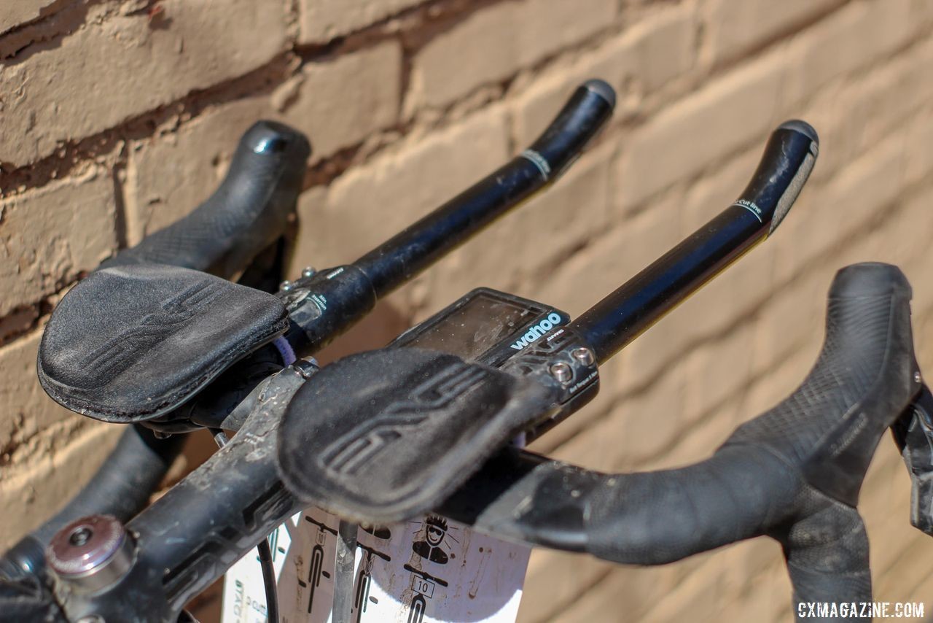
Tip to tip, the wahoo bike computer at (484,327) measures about 8.3 centimetres.
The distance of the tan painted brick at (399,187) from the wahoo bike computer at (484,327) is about 31.0 centimetres.
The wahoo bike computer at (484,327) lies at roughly 76.2 centimetres from the camera.
